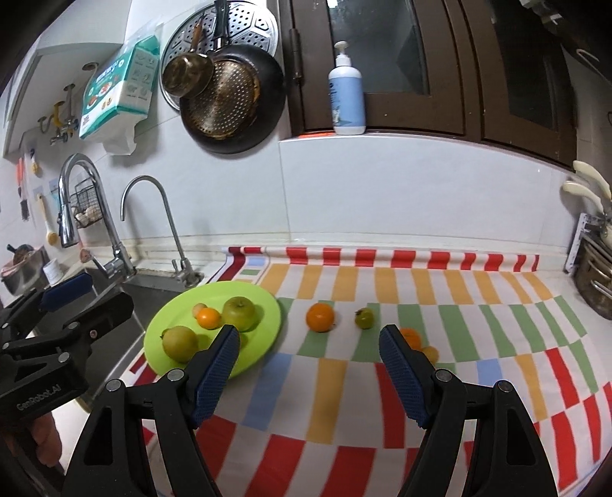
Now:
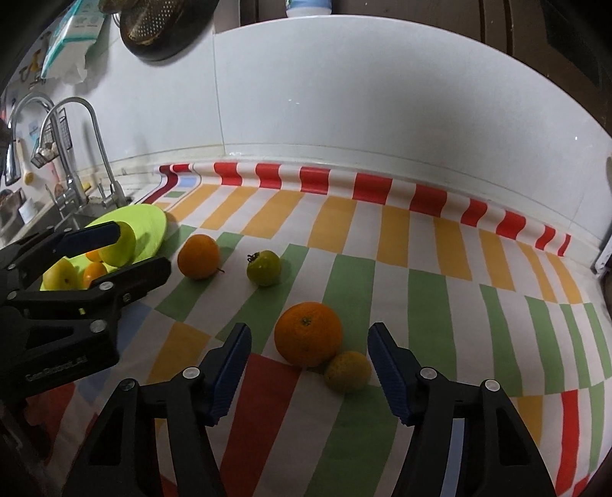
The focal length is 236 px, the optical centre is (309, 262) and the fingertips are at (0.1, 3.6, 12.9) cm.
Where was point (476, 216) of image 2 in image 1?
[470, 263]
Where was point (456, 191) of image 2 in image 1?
[455, 250]
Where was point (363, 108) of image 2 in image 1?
[394, 205]
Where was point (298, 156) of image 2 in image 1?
[350, 241]
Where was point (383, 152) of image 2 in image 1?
[407, 233]
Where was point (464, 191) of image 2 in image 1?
[460, 248]
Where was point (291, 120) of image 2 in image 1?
[345, 216]
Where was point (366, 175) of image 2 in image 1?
[399, 250]
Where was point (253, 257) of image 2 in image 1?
[358, 313]
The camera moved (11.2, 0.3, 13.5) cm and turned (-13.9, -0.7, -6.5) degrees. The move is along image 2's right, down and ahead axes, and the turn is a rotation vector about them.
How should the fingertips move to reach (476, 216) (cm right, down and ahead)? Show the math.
Match in image 1: (470, 263)
Lens distortion: too large to triangulate
Depth ~ 24.7 cm
Right of the camera ~ 21.8 cm
Down from the camera ~ -6.0 cm
From the fingertips = (right, down, depth) - fingertips = (21.8, -6.0, 24.7) - (0.1, 3.6, 12.9) = (21.7, -9.6, 11.8) cm
Between the fingers? no
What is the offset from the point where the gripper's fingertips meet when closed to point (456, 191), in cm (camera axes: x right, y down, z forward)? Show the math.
Match in image 1: (455, 250)
Lens distortion: too large to triangulate
Depth ~ 24.5 cm
Right of the camera ~ 18.6 cm
Down from the camera ~ -9.0 cm
From the fingertips = (right, down, depth) - fingertips = (18.6, -9.0, 24.5) - (0.1, 3.6, 12.9) = (18.5, -12.6, 11.6) cm
Between the fingers? no
